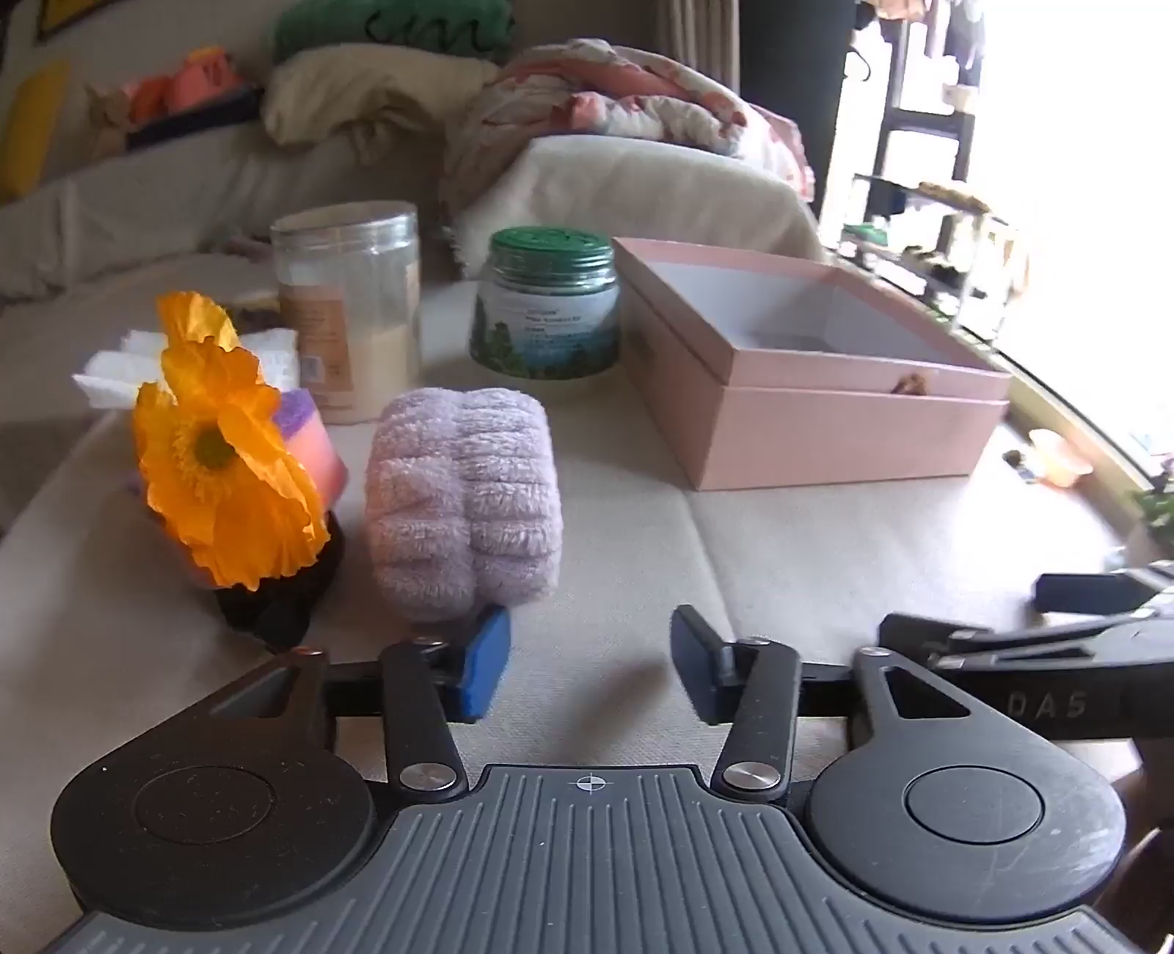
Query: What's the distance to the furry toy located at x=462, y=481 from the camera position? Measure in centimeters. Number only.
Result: 14.1
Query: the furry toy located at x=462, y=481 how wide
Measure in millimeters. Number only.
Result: 52
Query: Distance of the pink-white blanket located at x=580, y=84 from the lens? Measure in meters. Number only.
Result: 0.550
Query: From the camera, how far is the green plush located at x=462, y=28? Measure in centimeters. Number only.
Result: 69.3
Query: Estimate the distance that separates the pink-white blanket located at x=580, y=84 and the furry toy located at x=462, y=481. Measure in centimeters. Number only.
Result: 64.4
